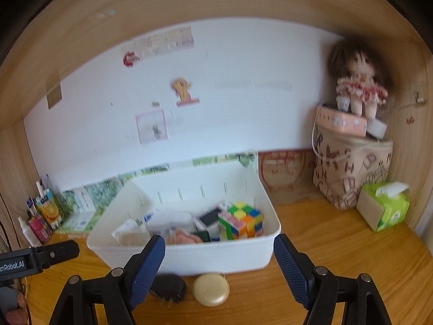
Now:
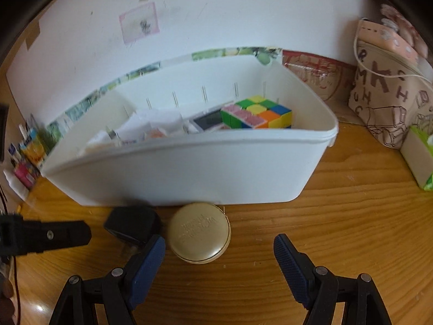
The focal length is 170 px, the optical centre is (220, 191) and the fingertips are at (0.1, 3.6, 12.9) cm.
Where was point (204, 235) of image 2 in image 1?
[214, 290]
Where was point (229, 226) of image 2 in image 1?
[228, 285]
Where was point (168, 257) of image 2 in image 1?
[192, 305]
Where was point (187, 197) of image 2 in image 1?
[201, 271]
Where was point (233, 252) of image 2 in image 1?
[231, 298]
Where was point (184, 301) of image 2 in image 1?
out of view
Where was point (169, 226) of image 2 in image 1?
[193, 288]
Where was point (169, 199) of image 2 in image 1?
[190, 272]
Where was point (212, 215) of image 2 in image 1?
[218, 279]
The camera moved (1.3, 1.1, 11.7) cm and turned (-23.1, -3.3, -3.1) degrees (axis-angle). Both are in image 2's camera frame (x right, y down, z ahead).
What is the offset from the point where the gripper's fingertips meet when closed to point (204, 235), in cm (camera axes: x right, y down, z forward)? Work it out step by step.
Match in image 1: (214, 290)
Lens distortion: too large to triangulate
Depth by eye ~ 12.9 cm
Right of the camera = (x - centre x) * depth / focal length = (204 - 220) * 12.9 / 170 = -1.2 cm
Down from the camera = (y - centre y) * depth / focal length = (235 - 191) * 12.9 / 170 = 3.3 cm
Offset = (right, down, depth) - fingertips = (-1.2, 3.3, 12.9) - (0.1, 3.6, 12.9) = (-1.3, -0.3, 0.0) cm
Would the fingertips close on that exact spot? yes
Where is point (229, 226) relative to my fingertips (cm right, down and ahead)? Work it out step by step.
Match in image 1: (228, 285)
Lens distortion: too large to triangulate
Depth by eye ~ 13.6 cm
Right of the camera = (x - centre x) * depth / focal length = (229 - 220) * 13.6 / 170 = 0.7 cm
Down from the camera = (y - centre y) * depth / focal length = (226 - 191) * 13.6 / 170 = 2.8 cm
Offset = (right, down, depth) - fingertips = (0.7, 2.8, 13.6) - (0.1, 3.6, 12.9) = (0.6, -0.8, 0.7) cm
Would the fingertips close on that exact spot? maybe
